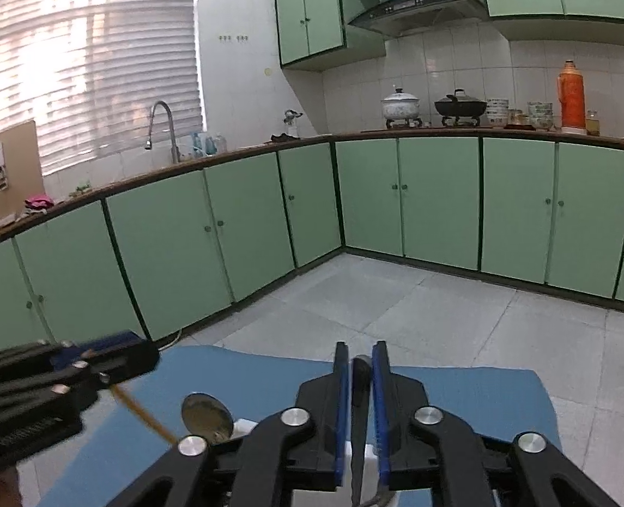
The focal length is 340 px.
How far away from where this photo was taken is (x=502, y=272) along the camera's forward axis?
1501 mm

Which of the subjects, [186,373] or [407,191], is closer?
[186,373]

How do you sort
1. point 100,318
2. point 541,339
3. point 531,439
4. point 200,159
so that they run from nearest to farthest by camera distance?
point 531,439, point 541,339, point 100,318, point 200,159

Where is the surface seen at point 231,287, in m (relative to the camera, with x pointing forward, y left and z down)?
(1.686, 0.413, 0.171)

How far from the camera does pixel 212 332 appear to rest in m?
1.59

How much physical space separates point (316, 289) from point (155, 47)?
1805mm

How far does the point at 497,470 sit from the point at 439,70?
2.33 m

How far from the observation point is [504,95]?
5.320 ft

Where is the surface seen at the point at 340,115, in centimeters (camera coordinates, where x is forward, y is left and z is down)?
(259.0, -20.6, -113.4)

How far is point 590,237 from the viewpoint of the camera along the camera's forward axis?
110.2 centimetres

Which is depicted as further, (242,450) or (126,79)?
(126,79)

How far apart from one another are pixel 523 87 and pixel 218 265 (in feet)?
6.49

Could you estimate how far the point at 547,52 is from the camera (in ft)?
4.30

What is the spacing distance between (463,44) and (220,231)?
6.031 ft

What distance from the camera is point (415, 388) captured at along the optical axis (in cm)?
9.3

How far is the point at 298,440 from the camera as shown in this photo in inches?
2.91

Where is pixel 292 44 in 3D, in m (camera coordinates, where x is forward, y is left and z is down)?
(2.107, 0.188, -1.516)

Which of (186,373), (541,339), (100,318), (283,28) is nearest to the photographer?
(186,373)

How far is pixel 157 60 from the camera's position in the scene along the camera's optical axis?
5.467 ft

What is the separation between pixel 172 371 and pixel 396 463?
515 mm

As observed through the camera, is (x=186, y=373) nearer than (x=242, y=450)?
No

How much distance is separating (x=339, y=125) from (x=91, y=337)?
2.32 m

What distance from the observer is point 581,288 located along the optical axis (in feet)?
3.91
